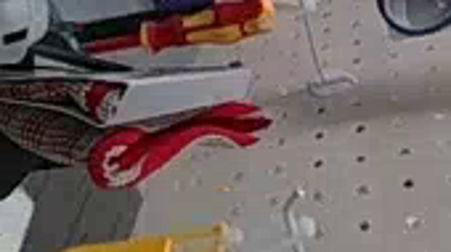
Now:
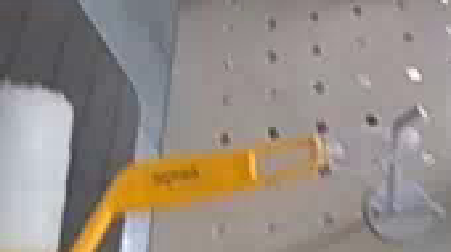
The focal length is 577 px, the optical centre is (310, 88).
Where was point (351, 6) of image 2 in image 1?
[314, 132]
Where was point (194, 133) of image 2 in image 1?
hidden
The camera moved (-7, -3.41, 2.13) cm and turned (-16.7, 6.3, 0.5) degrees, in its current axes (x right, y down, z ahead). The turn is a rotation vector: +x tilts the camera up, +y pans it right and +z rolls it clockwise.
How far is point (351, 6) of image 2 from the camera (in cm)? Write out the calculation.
Same point in image 1: (314, 132)
Lens distortion: small
With the camera's turn undone = (314, 132) rotated by (16.7, -6.3, -0.5) degrees = (249, -38)
Shift in x = 249 − 351 = -102 px
Pixels from centre = 249 − 310 = -61 px
Depth = (focal length × move right − pixels from centre × move ahead) / shift = (577 × (-7) − (-61) × 2.13) / (-102) = (-4039 − (-129.93)) / (-102) = -3909.07 / (-102) = 38.3 cm
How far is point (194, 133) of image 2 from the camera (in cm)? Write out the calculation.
Same point in image 1: hidden, so can't triangulate
Depth by eye ≈ 34.4 cm
